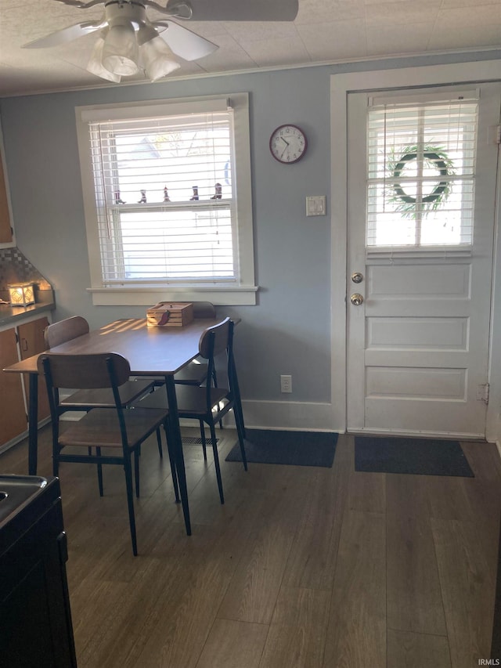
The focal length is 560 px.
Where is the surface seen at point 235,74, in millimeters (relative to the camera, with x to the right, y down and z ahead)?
(-92, -1561, 3369)

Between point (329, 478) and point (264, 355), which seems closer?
point (329, 478)

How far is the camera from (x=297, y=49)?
2.99 meters

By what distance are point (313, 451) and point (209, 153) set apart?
1.95 m

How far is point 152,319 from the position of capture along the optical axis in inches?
135

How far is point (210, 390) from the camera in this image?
112 inches

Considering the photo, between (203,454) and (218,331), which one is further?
(203,454)

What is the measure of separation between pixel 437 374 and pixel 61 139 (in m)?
2.87

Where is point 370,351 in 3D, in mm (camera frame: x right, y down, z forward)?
(756, 108, 3520)

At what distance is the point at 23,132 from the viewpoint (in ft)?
12.3

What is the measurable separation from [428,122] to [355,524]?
2.23 meters

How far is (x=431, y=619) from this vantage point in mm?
1984

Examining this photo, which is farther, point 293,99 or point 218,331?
point 293,99

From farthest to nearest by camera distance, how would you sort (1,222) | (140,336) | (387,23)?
(1,222) → (140,336) → (387,23)

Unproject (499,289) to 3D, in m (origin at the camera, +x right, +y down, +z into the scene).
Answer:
(1.45, -0.26, 3.25)

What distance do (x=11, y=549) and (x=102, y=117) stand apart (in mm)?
3080

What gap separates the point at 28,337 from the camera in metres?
3.69

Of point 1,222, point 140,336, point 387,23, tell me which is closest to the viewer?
point 387,23

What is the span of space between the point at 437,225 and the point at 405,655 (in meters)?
2.29

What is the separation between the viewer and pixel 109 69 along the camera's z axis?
1830mm

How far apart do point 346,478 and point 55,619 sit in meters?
1.99

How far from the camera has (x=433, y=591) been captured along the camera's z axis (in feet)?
6.97

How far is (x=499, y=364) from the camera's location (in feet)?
10.9
